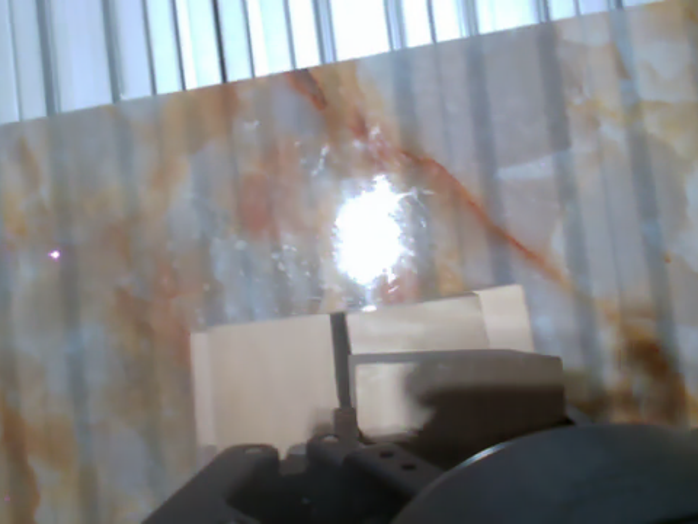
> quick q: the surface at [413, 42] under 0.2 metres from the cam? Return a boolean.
false
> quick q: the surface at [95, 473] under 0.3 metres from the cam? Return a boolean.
false
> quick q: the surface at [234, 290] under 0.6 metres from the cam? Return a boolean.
true
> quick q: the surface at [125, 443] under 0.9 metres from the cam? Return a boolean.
true
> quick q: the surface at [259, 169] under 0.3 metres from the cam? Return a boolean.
false
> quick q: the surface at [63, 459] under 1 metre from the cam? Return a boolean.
true
